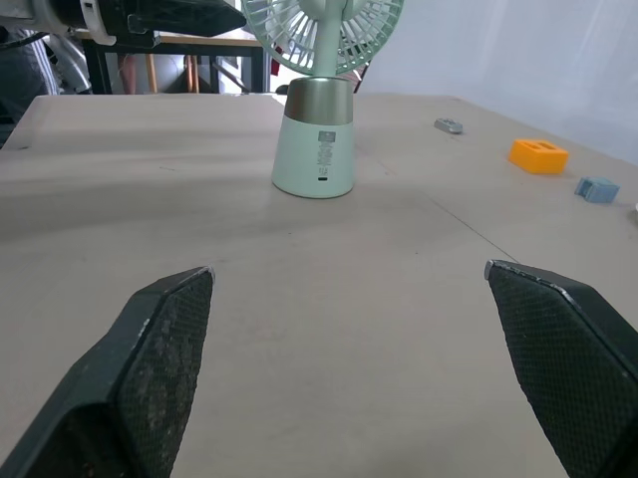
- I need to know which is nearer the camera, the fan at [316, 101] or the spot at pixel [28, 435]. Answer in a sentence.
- Between the fan at [316, 101] and the spot at pixel [28, 435], the one closer to the camera is the spot at pixel [28, 435].
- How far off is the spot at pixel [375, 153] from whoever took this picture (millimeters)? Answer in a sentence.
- Seen from the camera, the spot at pixel [375, 153] lies at a depth of 473mm.
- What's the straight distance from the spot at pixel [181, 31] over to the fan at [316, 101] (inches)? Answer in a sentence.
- The 3D distance between the spot at pixel [181, 31] and the fan at [316, 101] comes to 4.7in.
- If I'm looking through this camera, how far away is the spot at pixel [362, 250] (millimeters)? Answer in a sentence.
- From where the picture was taken, the spot at pixel [362, 250] is about 288mm away.
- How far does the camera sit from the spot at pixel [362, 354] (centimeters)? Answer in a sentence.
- The spot at pixel [362, 354] is at a depth of 20.3cm.
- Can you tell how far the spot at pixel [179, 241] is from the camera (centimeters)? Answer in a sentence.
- The camera is separated from the spot at pixel [179, 241] by 27.6cm.
